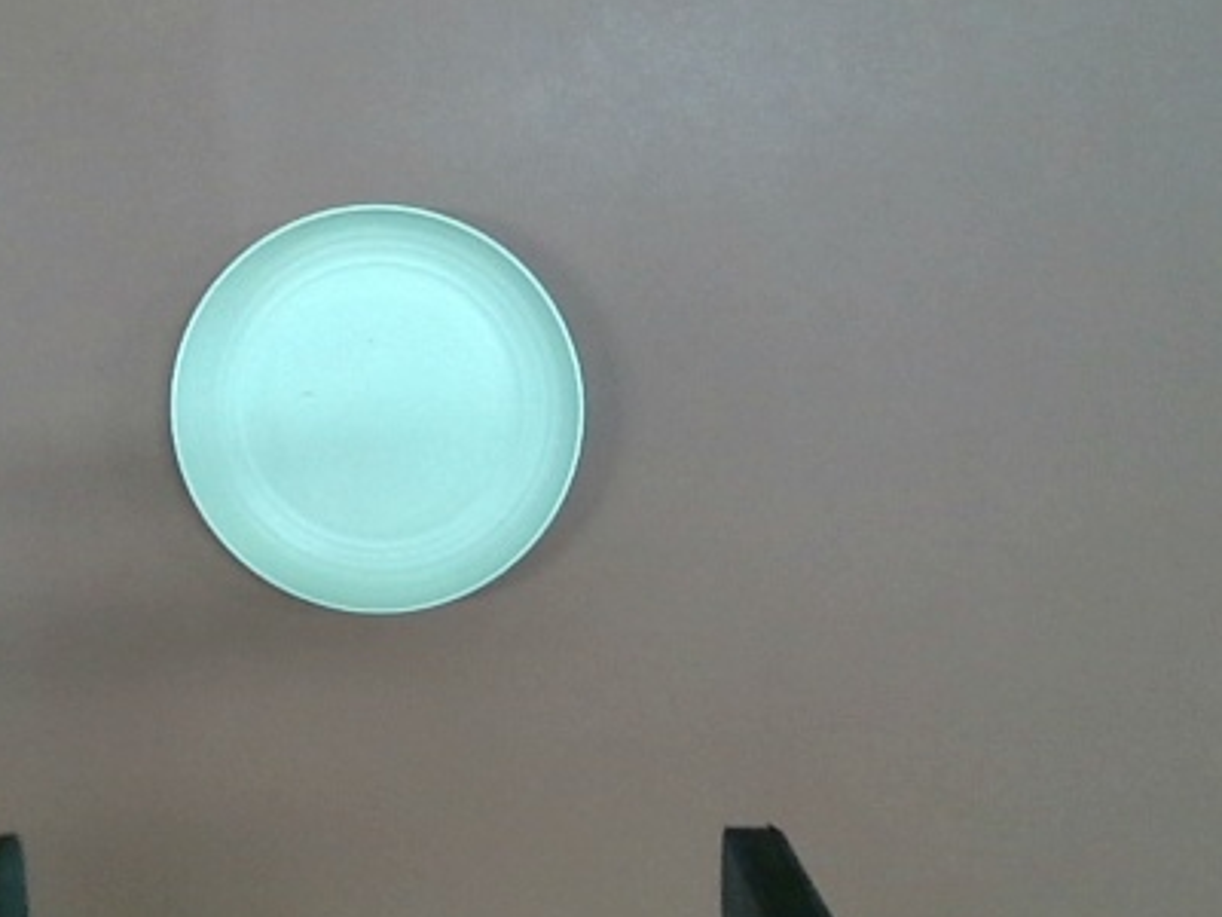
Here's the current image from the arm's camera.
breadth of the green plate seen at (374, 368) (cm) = 22.3
